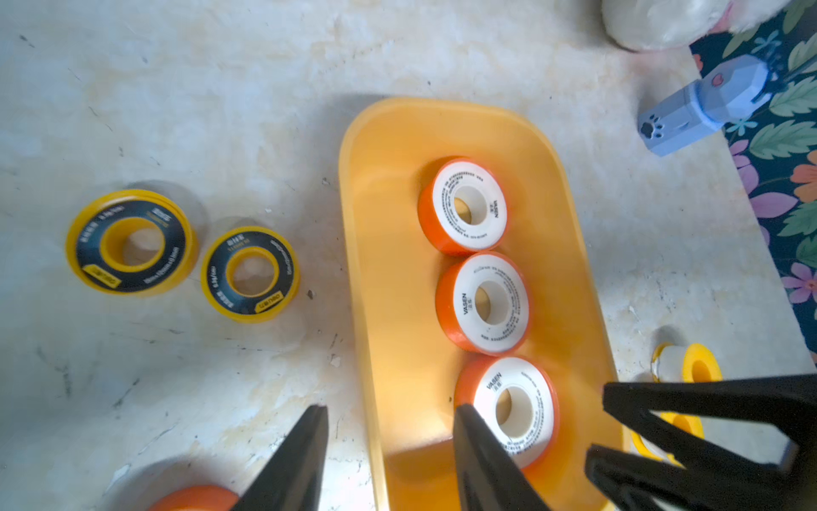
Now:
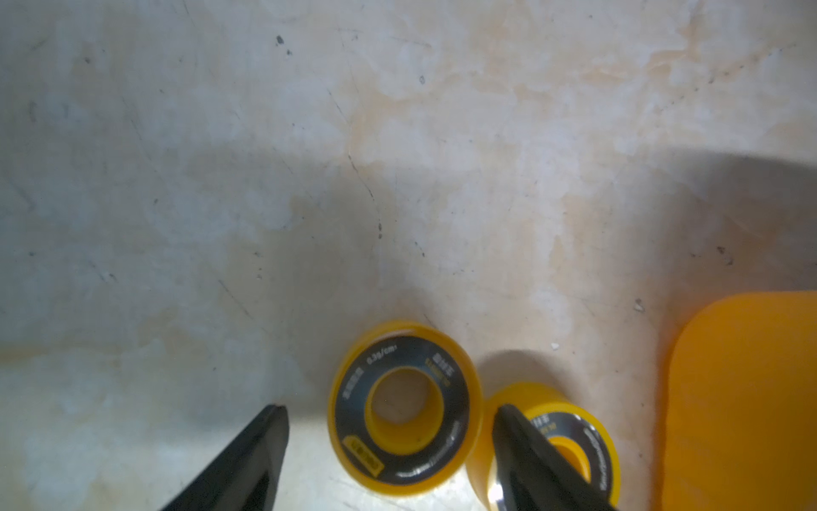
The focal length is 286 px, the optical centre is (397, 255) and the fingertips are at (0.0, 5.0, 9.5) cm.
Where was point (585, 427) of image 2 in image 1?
[271, 239]
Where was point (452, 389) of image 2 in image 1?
[170, 229]
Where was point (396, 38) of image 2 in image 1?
[121, 36]
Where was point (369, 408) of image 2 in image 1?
[104, 246]
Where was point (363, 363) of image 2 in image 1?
[96, 219]
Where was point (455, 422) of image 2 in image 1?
[175, 248]
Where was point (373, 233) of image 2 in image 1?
[115, 153]
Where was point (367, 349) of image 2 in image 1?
[99, 210]
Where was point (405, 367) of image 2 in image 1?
[131, 218]
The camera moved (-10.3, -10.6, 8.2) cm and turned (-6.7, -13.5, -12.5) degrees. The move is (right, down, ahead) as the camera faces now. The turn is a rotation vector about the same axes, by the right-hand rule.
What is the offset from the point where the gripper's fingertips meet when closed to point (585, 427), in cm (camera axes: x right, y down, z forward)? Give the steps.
Same point in image 1: (271, 239)
Lens distortion: small
Without the rotation = (271, 239) rotated by (6.7, 13.5, 12.5) degrees = (353, 189)
Parallax in y = 189 - 427 = -238 px
Pixels from centre = 189 - 255 = -66 px
Depth = (focal length * move down - pixels from centre * move ahead) / parallax = (286 * (-10.6) - (-66) * 8.2) / (-238) = (-3031.6 - (-541.2)) / (-238) = -2490.4 / (-238) = 10.5 cm
Right of the camera: about 6.9 cm
Down from the camera: about 5.9 cm
From the fingertips = (right, down, depth) - fingertips = (6.9, 5.9, 10.5) - (0.0, 5.0, 9.5) = (6.9, 0.9, 1.0) cm
Would the fingertips close on that exact spot? no
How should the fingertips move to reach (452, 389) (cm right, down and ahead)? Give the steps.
Same point in image 1: (170, 229)
Lens distortion: small
Without the rotation = (170, 229) rotated by (6.7, 13.5, 12.5) degrees = (272, 164)
Parallax in y = 164 - 389 = -225 px
Pixels from centre = 164 - 255 = -91 px
Depth = (focal length * move down - pixels from centre * move ahead) / parallax = (286 * (-10.6) - (-91) * 8.2) / (-225) = (-3031.6 - (-746.2)) / (-225) = -2285.4 / (-225) = 10.2 cm
Right of the camera: about 1.9 cm
Down from the camera: about 4.4 cm
From the fingertips = (right, down, depth) - fingertips = (1.9, 4.4, 10.2) - (0.0, 5.0, 9.5) = (1.9, -0.6, 0.7) cm
Would the fingertips close on that exact spot? maybe
